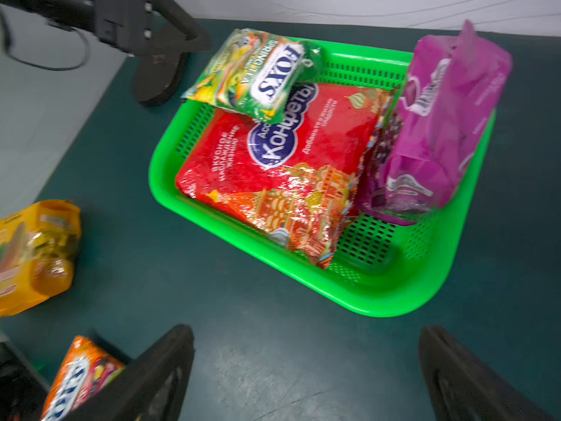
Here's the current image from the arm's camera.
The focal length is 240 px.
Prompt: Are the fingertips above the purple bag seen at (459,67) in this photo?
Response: no

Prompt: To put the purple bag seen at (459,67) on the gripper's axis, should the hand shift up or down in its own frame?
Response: up

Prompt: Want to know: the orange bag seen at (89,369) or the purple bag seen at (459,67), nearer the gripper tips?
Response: the purple bag

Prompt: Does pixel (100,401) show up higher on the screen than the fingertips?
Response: no

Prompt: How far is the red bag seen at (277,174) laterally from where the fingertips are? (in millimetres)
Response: 30 millimeters left

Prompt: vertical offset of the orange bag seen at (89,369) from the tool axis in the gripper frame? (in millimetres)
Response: 252 millimeters down

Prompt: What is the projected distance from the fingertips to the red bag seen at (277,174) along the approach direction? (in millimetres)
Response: 208 millimeters

